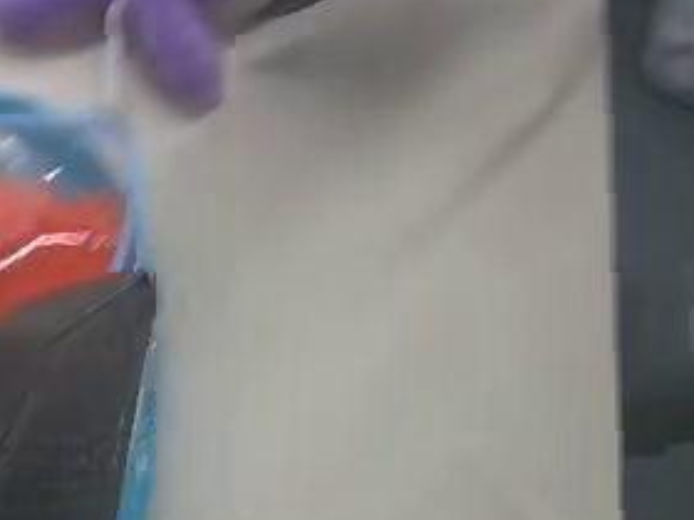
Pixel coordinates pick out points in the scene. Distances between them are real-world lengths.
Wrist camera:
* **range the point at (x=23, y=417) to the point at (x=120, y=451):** 2.3 centimeters
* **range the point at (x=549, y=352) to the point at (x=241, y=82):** 14.5 centimeters
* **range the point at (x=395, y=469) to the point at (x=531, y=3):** 21.6 centimeters
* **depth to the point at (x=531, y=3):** 40.8 centimeters
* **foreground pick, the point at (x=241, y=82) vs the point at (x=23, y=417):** The point at (x=23, y=417)
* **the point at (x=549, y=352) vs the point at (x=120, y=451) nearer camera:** The point at (x=120, y=451)
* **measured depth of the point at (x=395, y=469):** 29.2 centimeters
